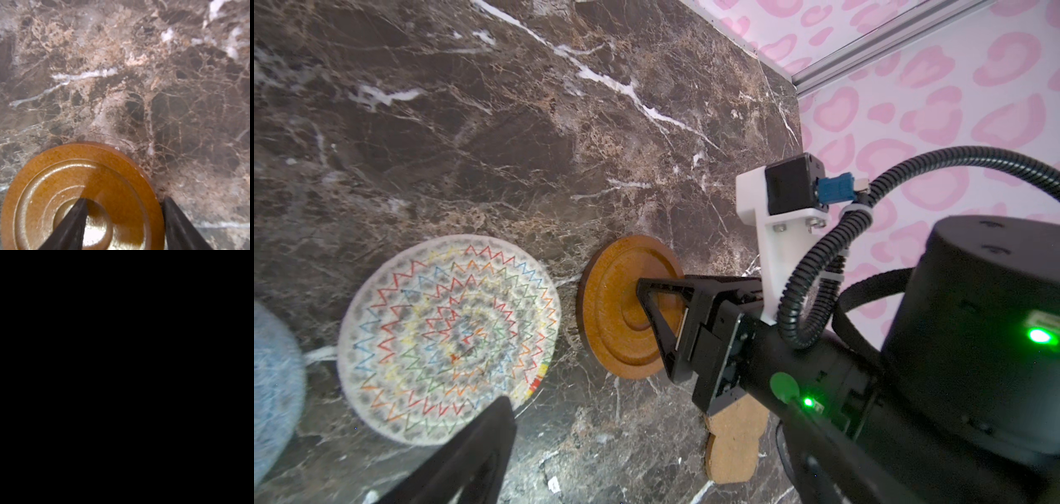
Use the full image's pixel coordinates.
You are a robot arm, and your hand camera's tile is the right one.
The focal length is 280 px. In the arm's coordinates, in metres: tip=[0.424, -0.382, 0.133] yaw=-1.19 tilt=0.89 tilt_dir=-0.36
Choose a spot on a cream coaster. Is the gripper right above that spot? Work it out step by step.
Cream coaster: pixel (446, 336)
Spot straight below the gripper: (529, 359)
Offset right in the picture ≈ -0.044 m
Offset up in the picture ≈ 0.017 m
Picture right, in the arm's axes = (cos(yaw), sin(yaw)) = (cos(-1.19), sin(-1.19)) = (0.372, -0.928)
Picture up, in the arm's axes = (-sin(yaw), cos(yaw)) = (0.928, 0.372)
Move = offset right * picture right + offset up * picture up = -0.044 * (0.372, -0.928) + 0.017 * (0.928, 0.372) = (-0.001, 0.047) m
Target = tip + move = (0.424, -0.382) + (-0.001, 0.047) = (0.423, -0.335) m
Distance to move = sqrt((-0.001)^2 + 0.047^2) = 0.047 m
Lined up (within 0.02 m)? 0.047 >= 0.02, so no
